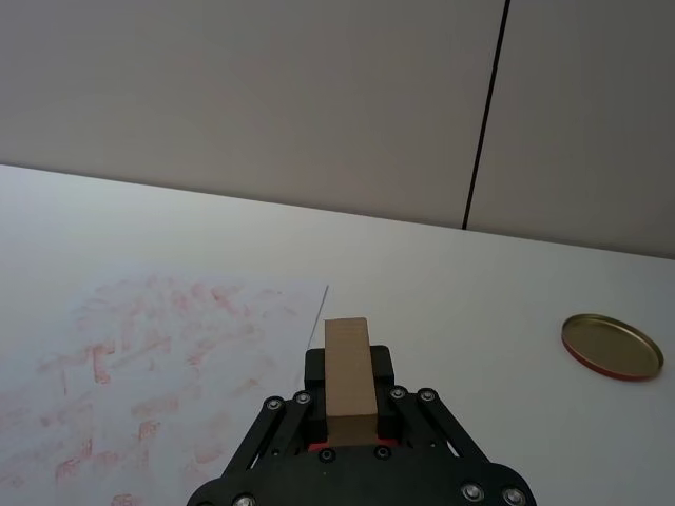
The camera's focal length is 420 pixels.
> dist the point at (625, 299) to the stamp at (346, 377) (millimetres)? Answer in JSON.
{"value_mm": 344}
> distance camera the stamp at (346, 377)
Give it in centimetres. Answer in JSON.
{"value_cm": 15.0}
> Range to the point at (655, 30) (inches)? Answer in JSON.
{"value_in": 13.5}
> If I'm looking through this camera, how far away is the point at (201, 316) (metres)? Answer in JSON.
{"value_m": 0.343}
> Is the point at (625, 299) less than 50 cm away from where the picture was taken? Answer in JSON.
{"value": true}
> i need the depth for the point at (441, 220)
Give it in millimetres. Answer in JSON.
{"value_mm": 483}
